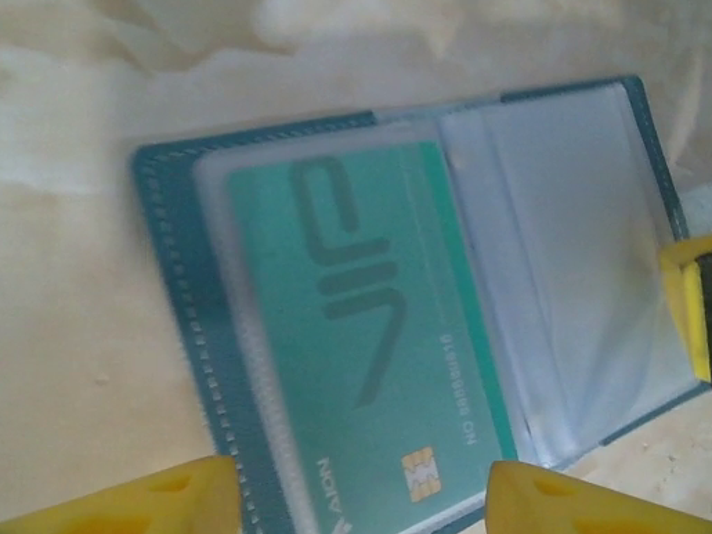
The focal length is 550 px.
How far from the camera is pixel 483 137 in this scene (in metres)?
0.15

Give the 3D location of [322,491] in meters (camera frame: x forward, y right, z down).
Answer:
(0.116, -0.007, 0.049)

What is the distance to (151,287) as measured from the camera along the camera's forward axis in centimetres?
11.4

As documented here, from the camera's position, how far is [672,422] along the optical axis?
0.547 feet

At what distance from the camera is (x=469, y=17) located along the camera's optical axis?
159mm

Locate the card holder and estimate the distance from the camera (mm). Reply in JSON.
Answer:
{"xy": [167, 249], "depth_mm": 111}

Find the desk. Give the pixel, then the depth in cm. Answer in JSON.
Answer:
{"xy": [36, 159], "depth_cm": 10.9}

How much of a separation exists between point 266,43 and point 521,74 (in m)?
0.08

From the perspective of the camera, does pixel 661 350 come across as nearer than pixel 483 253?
No

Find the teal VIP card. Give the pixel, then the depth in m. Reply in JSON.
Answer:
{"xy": [342, 327], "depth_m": 0.121}

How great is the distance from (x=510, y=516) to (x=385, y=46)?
11.8 cm

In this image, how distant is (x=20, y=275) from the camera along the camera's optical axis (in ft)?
0.34

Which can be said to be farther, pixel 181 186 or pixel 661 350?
pixel 661 350

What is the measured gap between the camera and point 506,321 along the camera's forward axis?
139 mm

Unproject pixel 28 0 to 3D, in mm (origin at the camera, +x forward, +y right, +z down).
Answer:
(113, -67, -55)

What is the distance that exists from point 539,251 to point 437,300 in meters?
0.04

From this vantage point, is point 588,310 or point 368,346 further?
point 588,310

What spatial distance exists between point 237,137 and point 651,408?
0.468 ft

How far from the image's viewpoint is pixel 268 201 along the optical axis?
0.396ft

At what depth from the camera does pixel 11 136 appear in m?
0.11
